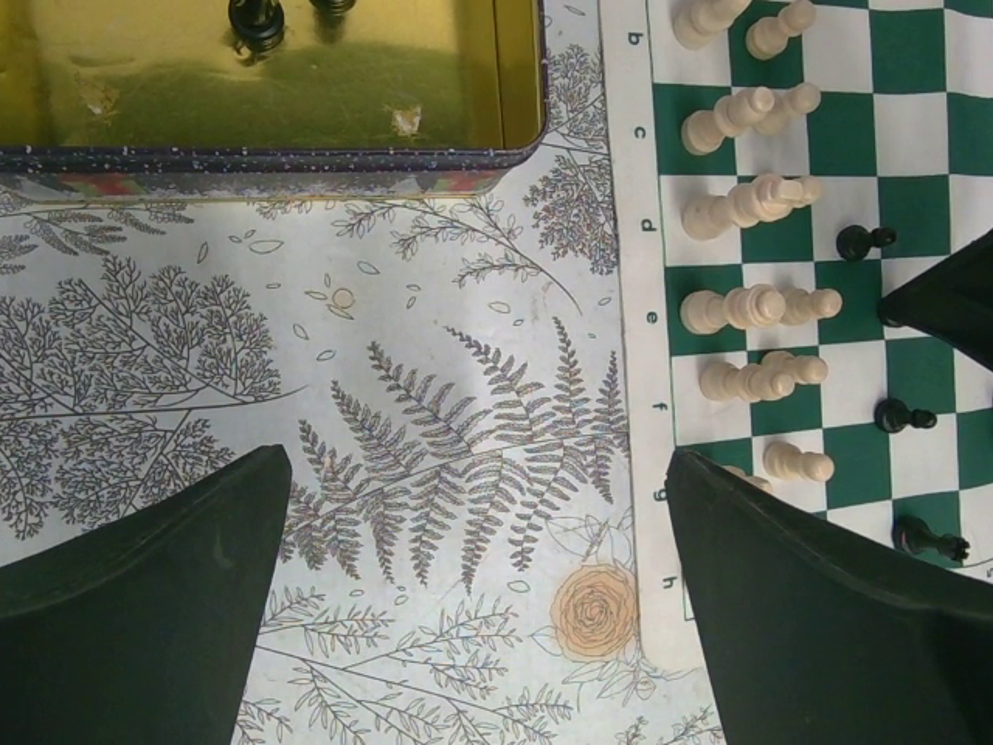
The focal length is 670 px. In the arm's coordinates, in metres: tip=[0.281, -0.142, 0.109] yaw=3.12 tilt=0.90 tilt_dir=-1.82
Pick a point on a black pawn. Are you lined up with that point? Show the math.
Black pawn: at (858, 239)
Where the gripper would land if lowered vertically: (409, 429)
Offset right in the picture ≈ 0.194 m
Offset up in the picture ≈ 0.079 m
Picture right, in the arm's axes = (cos(yaw), sin(yaw)) = (cos(3.12), sin(3.12)) = (-1.000, 0.022)
Picture up, in the arm's axes = (-sin(yaw), cos(yaw)) = (-0.022, -1.000)
Move = offset right × picture right + offset up × picture up = 0.194 × (-1.000, 0.022) + 0.079 × (-0.022, -1.000) = (-0.196, -0.075) m
Goal = tip + move = (0.281, -0.142) + (-0.196, -0.075) = (0.085, -0.217) m
Distance to move = √((-0.196)² + (-0.075)²) = 0.210 m
Lined up (within 0.02 m)? 0.210 ≥ 0.02, so no
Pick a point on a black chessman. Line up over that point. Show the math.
Black chessman: at (954, 544)
Where the gripper would land if lowered vertically: (409, 429)
Offset right in the picture ≈ 0.231 m
Offset up in the picture ≈ -0.052 m
Picture right, in the arm's axes = (cos(yaw), sin(yaw)) = (cos(3.12), sin(3.12)) = (-1.000, 0.022)
Picture up, in the arm's axes = (-sin(yaw), cos(yaw)) = (-0.022, -1.000)
Move = offset right × picture right + offset up × picture up = 0.231 × (-1.000, 0.022) + (-0.052) × (-0.022, -1.000) = (-0.230, 0.057) m
Goal = tip + move = (0.281, -0.142) + (-0.230, 0.057) = (0.051, -0.085) m
Distance to move = √((-0.230)² + 0.057²) = 0.237 m
Already lined up (within 0.02 m)? 0.237 ≥ 0.02, so no
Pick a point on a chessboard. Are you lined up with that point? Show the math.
Chessboard: at (937, 73)
Where the gripper would land if lowered vertically: (409, 429)
Offset right in the picture ≈ 0.244 m
Offset up in the picture ≈ 0.160 m
Picture right, in the arm's axes = (cos(yaw), sin(yaw)) = (cos(3.12), sin(3.12)) = (-1.000, 0.022)
Picture up, in the arm's axes = (-sin(yaw), cos(yaw)) = (-0.022, -1.000)
Move = offset right × picture right + offset up × picture up = 0.244 × (-1.000, 0.022) + 0.160 × (-0.022, -1.000) = (-0.248, -0.155) m
Goal = tip + move = (0.281, -0.142) + (-0.248, -0.155) = (0.033, -0.297) m
Distance to move = √((-0.248)² + (-0.155)²) = 0.292 m
Lined up (within 0.02 m)? 0.292 ≥ 0.02, so no
